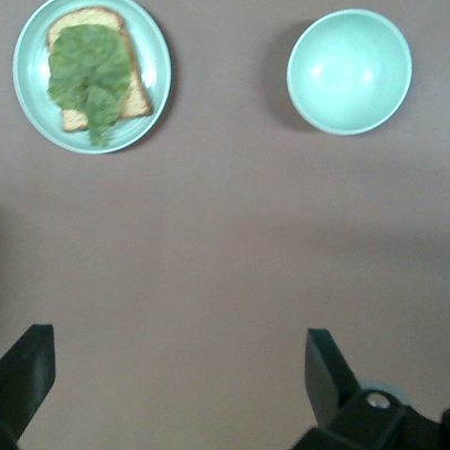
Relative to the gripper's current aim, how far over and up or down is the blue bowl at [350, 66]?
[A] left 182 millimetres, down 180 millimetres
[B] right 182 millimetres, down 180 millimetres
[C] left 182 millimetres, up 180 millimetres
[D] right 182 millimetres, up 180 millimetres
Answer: [D]
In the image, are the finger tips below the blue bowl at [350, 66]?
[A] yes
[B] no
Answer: [A]
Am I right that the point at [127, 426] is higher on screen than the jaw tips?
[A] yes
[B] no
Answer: [B]
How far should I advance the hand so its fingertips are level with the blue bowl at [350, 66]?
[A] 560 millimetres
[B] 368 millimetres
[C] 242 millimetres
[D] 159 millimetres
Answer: [B]
